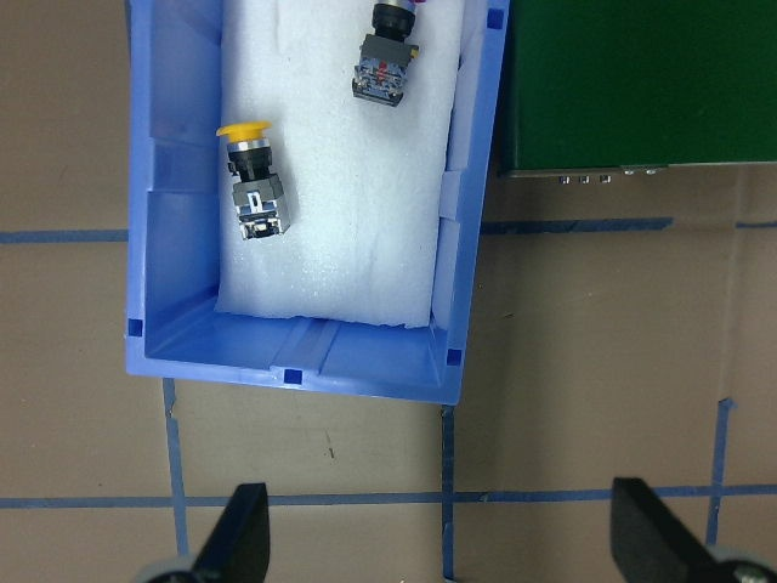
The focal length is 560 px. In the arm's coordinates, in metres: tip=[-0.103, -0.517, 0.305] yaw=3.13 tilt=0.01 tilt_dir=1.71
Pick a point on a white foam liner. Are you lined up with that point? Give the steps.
White foam liner: at (340, 243)
Where the gripper would land: (409, 323)
Gap right in the picture ≈ -0.052 m
Gap up in the picture ≈ 0.062 m
Picture right, in the arm's axes = (cos(yaw), sin(yaw)) = (cos(3.13), sin(3.13)) = (-1.000, 0.012)
Picture up, in the arm's axes = (-sin(yaw), cos(yaw)) = (-0.012, -1.000)
Move = gap right × picture right + gap up × picture up = -0.052 × (-1.000, 0.012) + 0.062 × (-0.012, -1.000) = (0.051, -0.063) m
Target = tip + move = (-0.103, -0.517) + (0.051, -0.063) = (-0.052, -0.580) m
Distance to move = √(0.051² + (-0.063)²) = 0.081 m
Lined up (within 0.02 m)? 0.081 ≥ 0.02, so no
